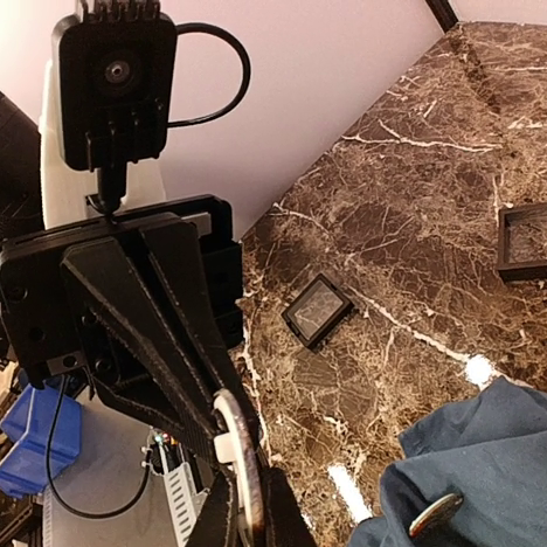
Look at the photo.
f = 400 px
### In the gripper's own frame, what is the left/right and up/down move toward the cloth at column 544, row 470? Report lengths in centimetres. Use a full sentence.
Aligning the claw with the cloth at column 544, row 470 in the end effector's frame takes 16.0 cm to the right and 7.6 cm down.

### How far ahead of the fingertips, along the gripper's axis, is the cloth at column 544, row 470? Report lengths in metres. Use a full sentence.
The cloth at column 544, row 470 lies ahead of the gripper tips, along the gripper axis, by 0.040 m.

